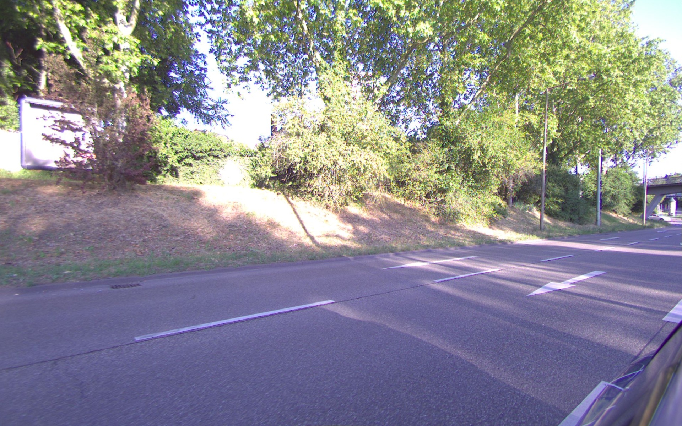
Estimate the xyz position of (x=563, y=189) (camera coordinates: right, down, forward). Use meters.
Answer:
(21.56, -1.79, 33.53)

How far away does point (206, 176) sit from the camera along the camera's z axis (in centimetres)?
1966

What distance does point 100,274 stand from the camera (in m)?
7.25

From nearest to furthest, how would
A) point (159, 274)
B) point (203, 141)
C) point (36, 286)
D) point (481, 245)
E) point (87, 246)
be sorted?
point (36, 286)
point (159, 274)
point (87, 246)
point (481, 245)
point (203, 141)

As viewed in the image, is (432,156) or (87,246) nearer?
(87,246)

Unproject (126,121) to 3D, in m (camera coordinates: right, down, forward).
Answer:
(-7.22, -2.89, 12.13)

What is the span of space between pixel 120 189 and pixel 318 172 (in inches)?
331

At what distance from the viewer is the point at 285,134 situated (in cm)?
1776

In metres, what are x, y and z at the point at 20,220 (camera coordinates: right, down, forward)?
(-8.61, 0.29, 9.62)

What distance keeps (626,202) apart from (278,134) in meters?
51.0

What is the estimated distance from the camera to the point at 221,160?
20197 millimetres

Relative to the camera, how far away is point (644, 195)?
49.2 metres

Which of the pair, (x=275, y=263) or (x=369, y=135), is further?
(x=369, y=135)

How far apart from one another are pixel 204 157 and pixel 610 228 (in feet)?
111

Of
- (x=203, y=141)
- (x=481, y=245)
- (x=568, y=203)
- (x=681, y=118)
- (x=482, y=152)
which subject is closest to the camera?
(x=481, y=245)

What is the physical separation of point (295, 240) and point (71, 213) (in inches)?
271

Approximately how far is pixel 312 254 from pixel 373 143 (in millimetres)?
8192

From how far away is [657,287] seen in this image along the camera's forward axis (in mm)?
7195

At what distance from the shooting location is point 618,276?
8554 millimetres

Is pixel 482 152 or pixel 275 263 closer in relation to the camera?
pixel 275 263

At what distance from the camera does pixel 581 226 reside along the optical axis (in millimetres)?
31982

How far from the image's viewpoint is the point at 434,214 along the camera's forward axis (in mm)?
21196

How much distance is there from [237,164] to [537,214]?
26052 millimetres
